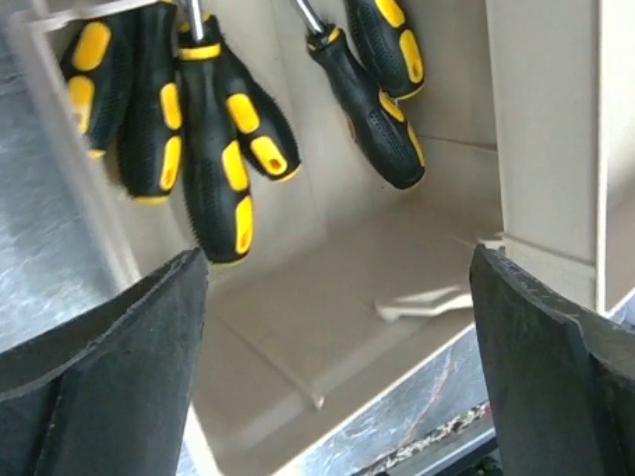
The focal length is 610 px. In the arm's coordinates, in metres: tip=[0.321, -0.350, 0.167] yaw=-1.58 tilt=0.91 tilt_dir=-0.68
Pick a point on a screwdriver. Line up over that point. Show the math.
Screwdriver: at (384, 136)
Where the gripper would land: (147, 184)
Offset right in the image ≈ 0.128 m
Offset up in the image ≈ 0.010 m
Image right, in the arm's axes = (cos(yaw), sin(yaw)) = (cos(-1.58), sin(-1.58)) = (-0.009, -1.000)
Image up, in the arm's axes = (-sin(yaw), cos(yaw)) = (1.000, -0.009)
Move = offset right · image right + offset up · image up = 0.128 · (-0.009, -1.000) + 0.010 · (1.000, -0.009) = (0.009, -0.128) m
Target = tip + move = (0.321, -0.350) + (0.009, -0.128) = (0.330, -0.478) m
Distance to move = √(0.009² + (-0.128)²) = 0.128 m
Already lined up (within 0.02 m)? 0.128 ≥ 0.02, so no
